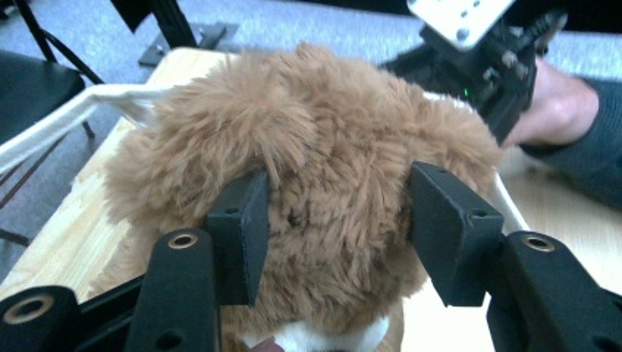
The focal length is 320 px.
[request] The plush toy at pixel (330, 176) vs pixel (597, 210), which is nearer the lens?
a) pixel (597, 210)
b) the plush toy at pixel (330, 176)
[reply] b) the plush toy at pixel (330, 176)
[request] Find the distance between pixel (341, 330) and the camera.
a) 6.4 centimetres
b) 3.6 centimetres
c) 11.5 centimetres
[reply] c) 11.5 centimetres
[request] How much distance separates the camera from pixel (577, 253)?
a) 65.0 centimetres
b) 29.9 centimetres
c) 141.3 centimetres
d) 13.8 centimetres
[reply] b) 29.9 centimetres
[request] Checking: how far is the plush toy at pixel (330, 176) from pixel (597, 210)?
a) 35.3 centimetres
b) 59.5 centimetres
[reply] a) 35.3 centimetres
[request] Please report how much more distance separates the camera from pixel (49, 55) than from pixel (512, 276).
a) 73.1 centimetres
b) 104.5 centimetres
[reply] a) 73.1 centimetres
